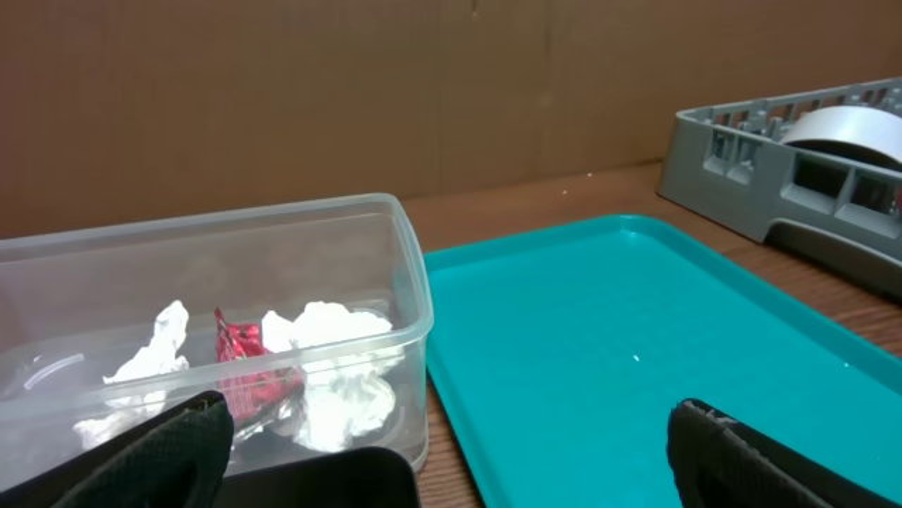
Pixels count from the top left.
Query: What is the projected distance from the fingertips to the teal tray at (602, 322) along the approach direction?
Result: About 24.5 cm.
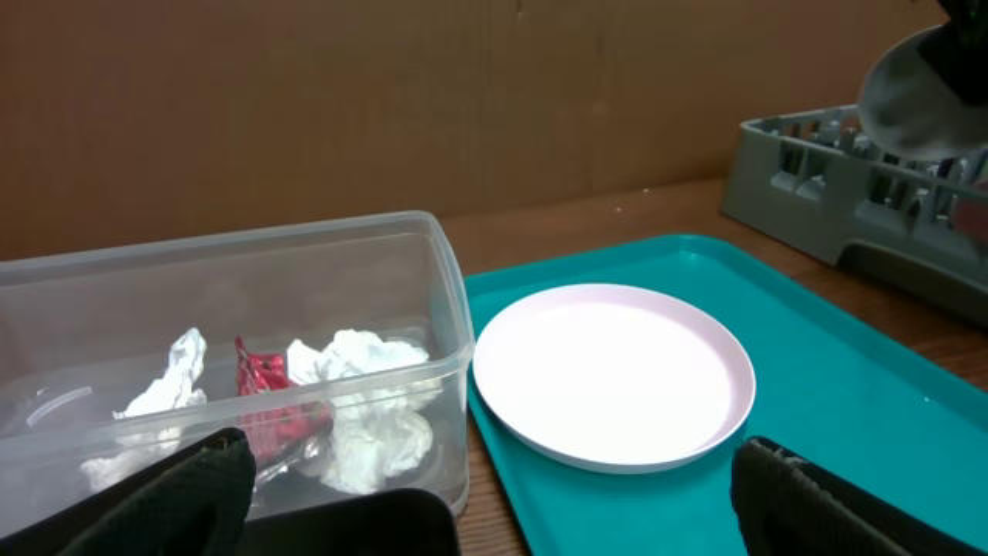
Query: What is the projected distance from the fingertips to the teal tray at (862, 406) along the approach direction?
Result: About 18.5 cm.
